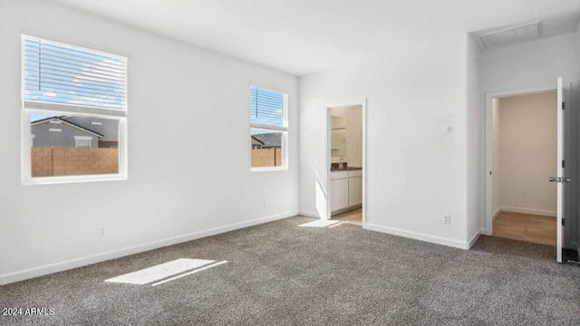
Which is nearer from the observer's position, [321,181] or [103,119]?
[103,119]

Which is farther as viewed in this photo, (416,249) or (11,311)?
(416,249)

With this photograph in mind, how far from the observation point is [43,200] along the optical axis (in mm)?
2932

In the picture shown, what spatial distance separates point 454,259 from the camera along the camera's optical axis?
3377 millimetres

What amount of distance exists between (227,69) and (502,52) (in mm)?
3880

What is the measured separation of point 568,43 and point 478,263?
2.92 meters

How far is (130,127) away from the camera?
11.5 feet

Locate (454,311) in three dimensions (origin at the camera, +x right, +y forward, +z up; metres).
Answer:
(1.23, 2.26, -1.12)

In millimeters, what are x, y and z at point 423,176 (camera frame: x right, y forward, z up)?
(1837, 4148, -181)

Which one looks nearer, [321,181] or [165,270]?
[165,270]

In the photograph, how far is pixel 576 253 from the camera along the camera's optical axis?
141 inches

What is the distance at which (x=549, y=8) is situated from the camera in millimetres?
3047

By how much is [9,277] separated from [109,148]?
4.86 ft

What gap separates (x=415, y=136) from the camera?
421cm

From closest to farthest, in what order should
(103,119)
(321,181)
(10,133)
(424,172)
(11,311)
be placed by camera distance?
(11,311), (10,133), (103,119), (424,172), (321,181)

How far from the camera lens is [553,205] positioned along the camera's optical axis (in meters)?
5.57

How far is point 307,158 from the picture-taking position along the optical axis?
5.62 meters

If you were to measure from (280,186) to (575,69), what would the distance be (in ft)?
14.2

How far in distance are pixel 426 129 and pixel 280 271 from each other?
2.71 m

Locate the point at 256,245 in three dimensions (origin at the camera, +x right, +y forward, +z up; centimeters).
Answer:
(-42, 388, -106)

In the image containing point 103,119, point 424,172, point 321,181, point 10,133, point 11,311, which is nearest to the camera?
point 11,311

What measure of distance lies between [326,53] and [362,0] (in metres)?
1.54

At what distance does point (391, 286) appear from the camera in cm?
268
